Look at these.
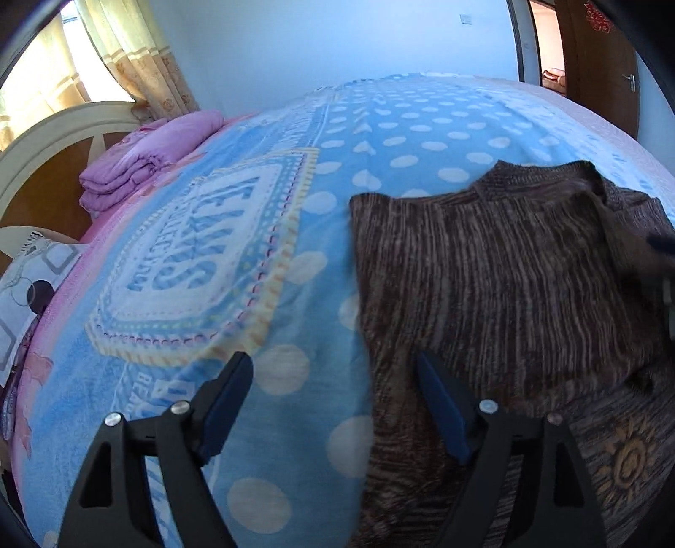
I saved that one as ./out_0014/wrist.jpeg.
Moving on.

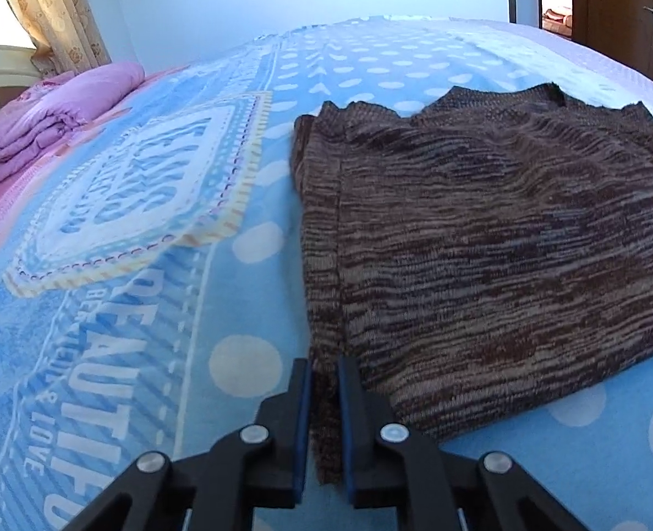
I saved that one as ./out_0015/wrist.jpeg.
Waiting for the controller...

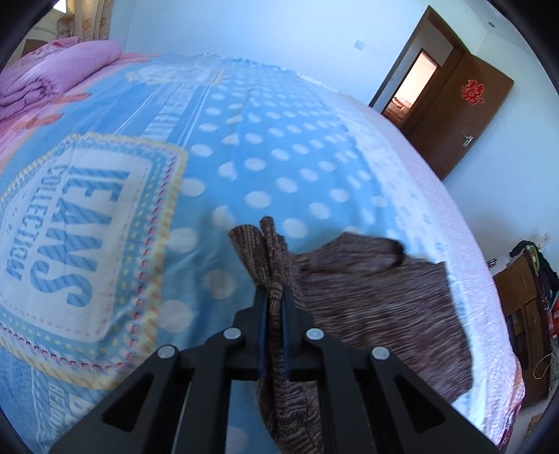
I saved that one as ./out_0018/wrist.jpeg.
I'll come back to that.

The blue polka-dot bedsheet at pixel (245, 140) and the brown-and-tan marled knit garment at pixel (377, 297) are 30.0 cm apart.
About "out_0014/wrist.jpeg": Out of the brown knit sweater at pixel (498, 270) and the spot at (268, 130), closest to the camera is the brown knit sweater at pixel (498, 270).
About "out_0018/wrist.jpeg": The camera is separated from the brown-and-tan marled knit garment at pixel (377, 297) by 21.8 cm.
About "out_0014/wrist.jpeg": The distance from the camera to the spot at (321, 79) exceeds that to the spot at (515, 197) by 131.2 cm.
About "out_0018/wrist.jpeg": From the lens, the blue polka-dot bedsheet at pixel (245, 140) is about 32.1 cm away.
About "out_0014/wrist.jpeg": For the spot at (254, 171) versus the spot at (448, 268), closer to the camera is the spot at (448, 268).
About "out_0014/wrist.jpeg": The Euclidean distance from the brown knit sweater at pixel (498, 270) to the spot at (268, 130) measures 53.6 cm.
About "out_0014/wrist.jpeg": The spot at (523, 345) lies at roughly 9.4 cm from the camera.
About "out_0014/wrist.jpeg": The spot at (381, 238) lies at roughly 16.0 cm from the camera.
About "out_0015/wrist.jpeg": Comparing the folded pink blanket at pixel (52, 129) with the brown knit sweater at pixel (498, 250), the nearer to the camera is the brown knit sweater.
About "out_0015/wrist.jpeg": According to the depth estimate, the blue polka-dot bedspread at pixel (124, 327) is 15.0 cm from the camera.
